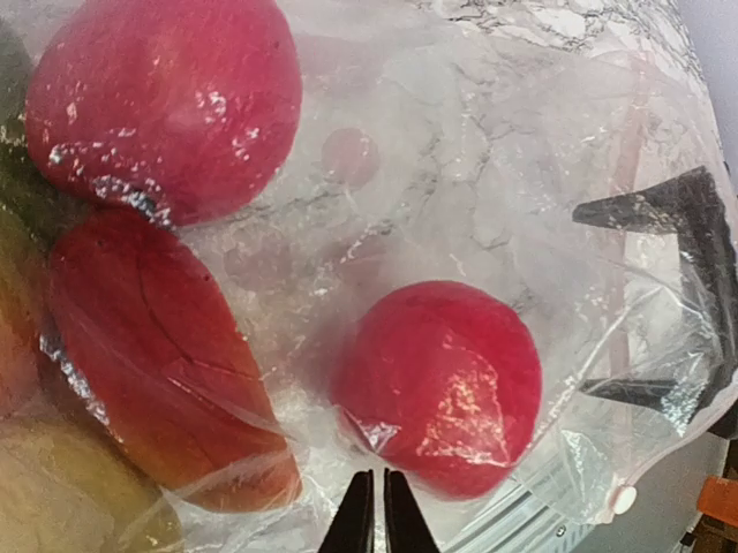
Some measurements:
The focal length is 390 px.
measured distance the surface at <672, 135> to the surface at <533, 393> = 39 centimeters
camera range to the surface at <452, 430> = 10 centimeters
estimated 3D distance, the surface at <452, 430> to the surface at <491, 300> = 5 centimeters
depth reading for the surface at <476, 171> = 19 centimeters
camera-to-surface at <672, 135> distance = 31 centimeters
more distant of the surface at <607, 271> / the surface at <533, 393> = The surface at <607, 271>
